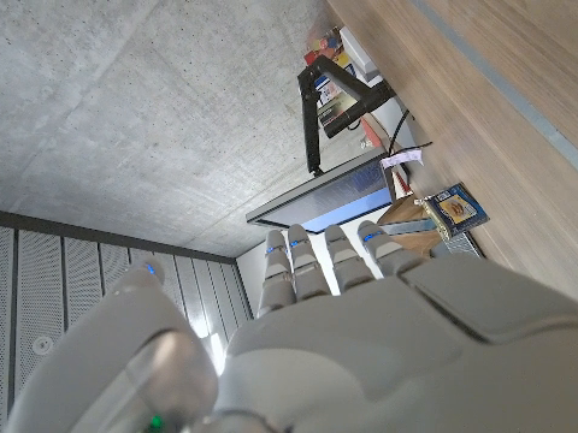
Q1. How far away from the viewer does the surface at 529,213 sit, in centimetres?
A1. 38.2 centimetres from the camera.

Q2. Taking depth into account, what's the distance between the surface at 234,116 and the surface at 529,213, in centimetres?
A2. Estimated: 109.9 centimetres.

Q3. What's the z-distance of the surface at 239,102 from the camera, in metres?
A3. Around 1.187 metres.

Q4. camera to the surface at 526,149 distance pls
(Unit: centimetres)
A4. About 32.2 centimetres.

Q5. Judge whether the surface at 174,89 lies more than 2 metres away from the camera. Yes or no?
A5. no

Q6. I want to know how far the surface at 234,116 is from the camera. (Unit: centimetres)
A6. The camera is 122.9 centimetres from the surface at 234,116.

